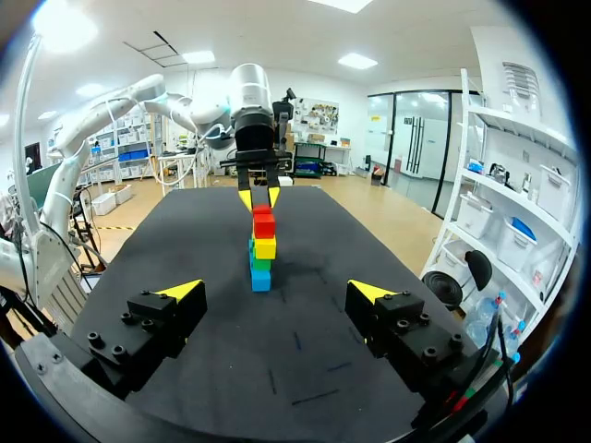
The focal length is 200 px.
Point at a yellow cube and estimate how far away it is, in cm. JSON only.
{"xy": [265, 246], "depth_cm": 29.4}
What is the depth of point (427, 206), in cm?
299.5
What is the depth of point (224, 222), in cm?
53.2
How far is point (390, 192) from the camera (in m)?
3.675
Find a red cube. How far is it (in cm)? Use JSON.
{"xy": [263, 221], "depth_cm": 29.7}
